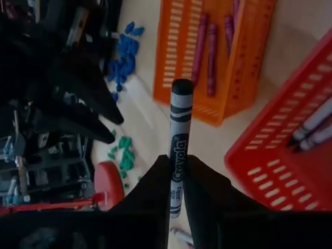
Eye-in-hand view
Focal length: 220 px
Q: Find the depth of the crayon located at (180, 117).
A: 3.3 in.
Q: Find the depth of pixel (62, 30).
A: 7.7 in.
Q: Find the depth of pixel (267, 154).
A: 7.8 in.
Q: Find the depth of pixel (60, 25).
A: 7.5 in.
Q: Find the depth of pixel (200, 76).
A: 10.9 in.
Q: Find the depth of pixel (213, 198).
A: 2.6 in.
